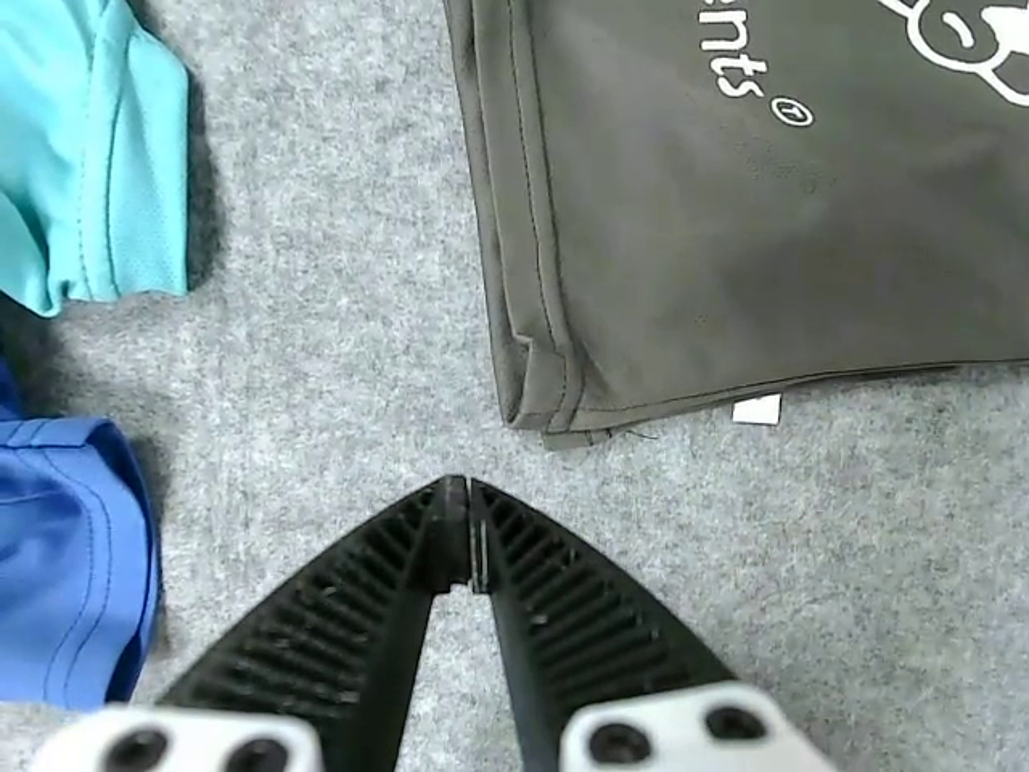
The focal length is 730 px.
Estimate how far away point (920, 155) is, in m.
0.214
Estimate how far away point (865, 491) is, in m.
0.225
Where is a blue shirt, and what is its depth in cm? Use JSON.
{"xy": [65, 563], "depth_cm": 22.5}
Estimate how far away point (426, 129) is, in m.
0.216
